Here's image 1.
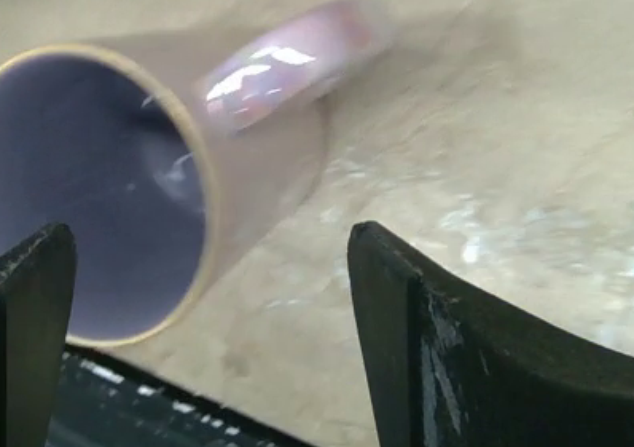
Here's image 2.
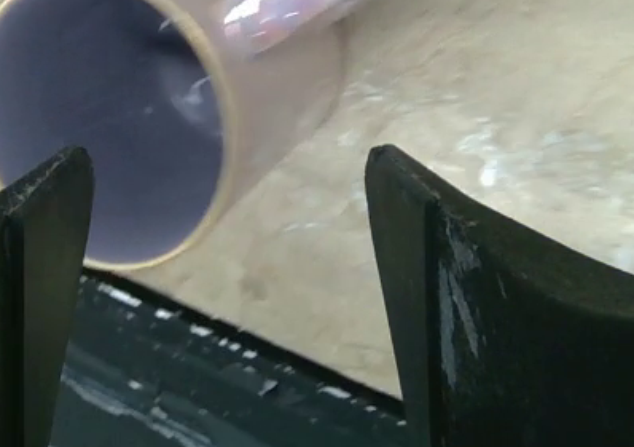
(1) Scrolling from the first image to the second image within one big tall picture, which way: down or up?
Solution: Down.
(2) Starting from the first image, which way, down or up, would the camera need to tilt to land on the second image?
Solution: Down.
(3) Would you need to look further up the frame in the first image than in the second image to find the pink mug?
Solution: No.
